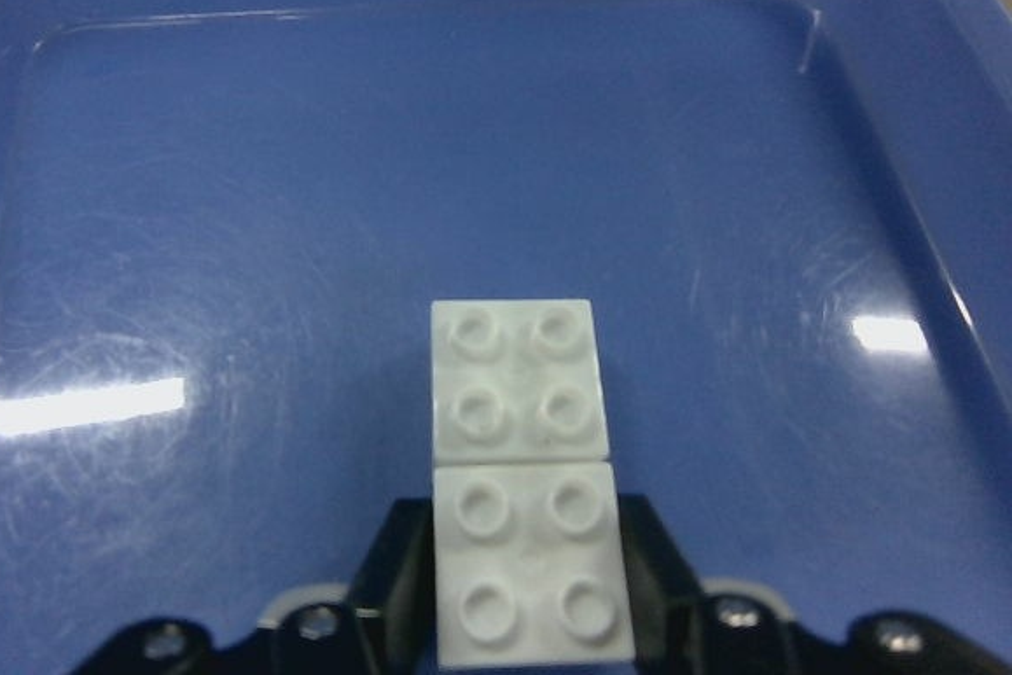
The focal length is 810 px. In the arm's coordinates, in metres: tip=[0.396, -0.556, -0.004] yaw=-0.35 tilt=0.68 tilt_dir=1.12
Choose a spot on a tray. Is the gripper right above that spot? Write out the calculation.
Tray: at (226, 116)
Going straight down, the gripper lands at: (516, 548)
Gap right in the image ~ -0.069 m
Gap up in the image ~ 0.104 m
Image right, in the arm's axes = (cos(yaw), sin(yaw)) = (cos(-0.35), sin(-0.35)) = (0.939, -0.343)
Image up, in the arm's axes = (-sin(yaw), cos(yaw)) = (0.343, 0.939)
Move = gap right * image right + gap up * image up = -0.069 * (0.939, -0.343) + 0.104 * (0.343, 0.939) = (-0.029, 0.121) m
Target = tip + move = (0.396, -0.556) + (-0.029, 0.121) = (0.367, -0.435) m
Distance to move = sqrt((-0.029)**2 + 0.121**2) = 0.124 m
Lined up (within 0.02 m)? 0.124 >= 0.02, so no
